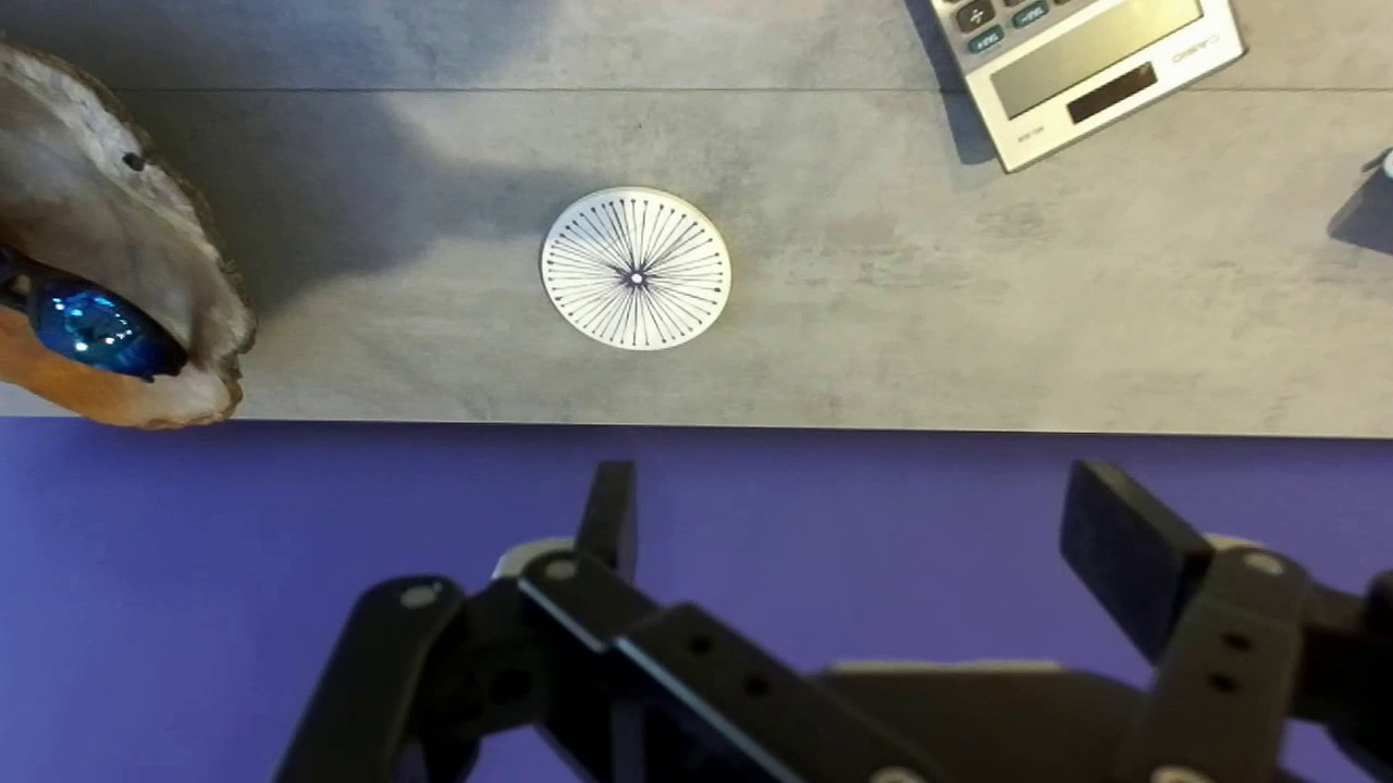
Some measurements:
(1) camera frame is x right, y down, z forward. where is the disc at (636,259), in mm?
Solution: -35, -74, 431
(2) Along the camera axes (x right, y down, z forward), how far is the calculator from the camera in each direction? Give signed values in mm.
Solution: 155, -142, 338
